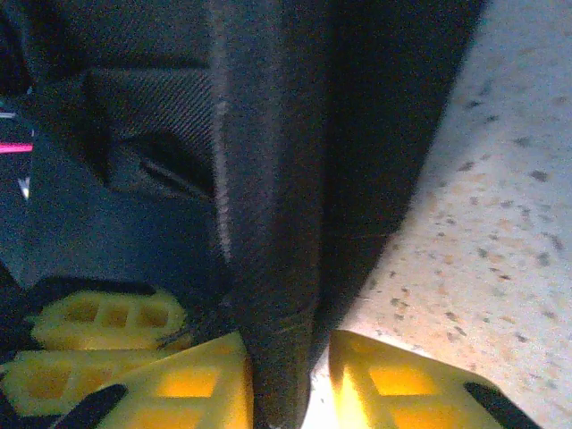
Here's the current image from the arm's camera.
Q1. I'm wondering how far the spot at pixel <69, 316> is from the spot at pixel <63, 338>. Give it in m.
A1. 0.009 metres

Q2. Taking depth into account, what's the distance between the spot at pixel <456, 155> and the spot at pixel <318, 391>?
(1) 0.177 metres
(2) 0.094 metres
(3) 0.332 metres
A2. 2

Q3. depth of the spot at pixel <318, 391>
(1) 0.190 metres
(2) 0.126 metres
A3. 2

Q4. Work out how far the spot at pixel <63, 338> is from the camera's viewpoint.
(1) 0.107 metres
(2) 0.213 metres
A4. 1

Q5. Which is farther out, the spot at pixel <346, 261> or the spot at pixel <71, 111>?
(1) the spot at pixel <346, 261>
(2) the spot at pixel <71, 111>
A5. 2

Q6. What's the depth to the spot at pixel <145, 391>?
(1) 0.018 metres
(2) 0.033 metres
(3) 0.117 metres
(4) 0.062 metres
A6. 4

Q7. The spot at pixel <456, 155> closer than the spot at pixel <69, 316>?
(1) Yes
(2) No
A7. 1

